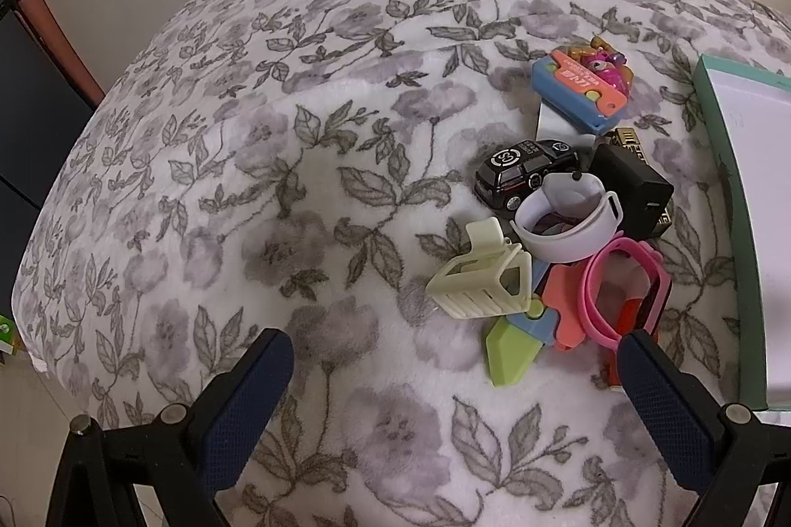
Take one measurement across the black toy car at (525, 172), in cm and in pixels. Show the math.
Real size ~ 3.1 cm
Edge pixels: (508, 148), (536, 188)
Size in the image = sqrt((536 - 508)**2 + (188 - 148)**2) = 49 px
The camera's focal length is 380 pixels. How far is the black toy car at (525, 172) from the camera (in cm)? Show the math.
Distance = focal length * real size / size in the image = 380 * 3.1 / 49 = 24.0 cm
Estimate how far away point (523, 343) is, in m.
0.20
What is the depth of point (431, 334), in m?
0.22
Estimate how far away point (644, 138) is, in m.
0.27
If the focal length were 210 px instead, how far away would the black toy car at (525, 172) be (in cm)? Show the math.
Distance = focal length * real size / size in the image = 210 * 3.1 / 49 = 13.3 cm
